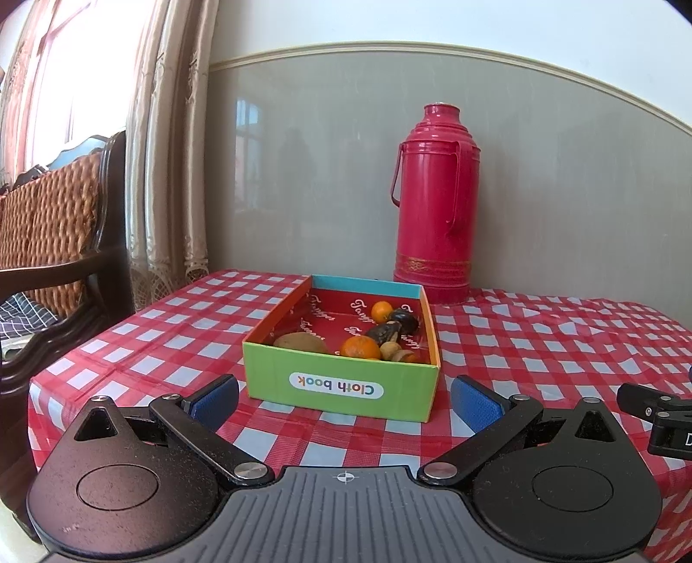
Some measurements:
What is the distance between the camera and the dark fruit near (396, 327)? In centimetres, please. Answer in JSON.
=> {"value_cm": 37.6}
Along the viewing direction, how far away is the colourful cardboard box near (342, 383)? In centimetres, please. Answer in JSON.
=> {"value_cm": 25.7}
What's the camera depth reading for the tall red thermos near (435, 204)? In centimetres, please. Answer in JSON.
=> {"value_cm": 50.8}
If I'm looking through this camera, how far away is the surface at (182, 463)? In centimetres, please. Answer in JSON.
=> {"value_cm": 5.8}
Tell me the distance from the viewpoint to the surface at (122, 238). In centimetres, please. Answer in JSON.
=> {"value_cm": 69.7}
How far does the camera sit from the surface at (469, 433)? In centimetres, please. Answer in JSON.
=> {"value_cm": 24.3}
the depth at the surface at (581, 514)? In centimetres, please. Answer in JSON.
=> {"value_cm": 3.8}
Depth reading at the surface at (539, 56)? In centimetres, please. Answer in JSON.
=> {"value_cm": 49.6}
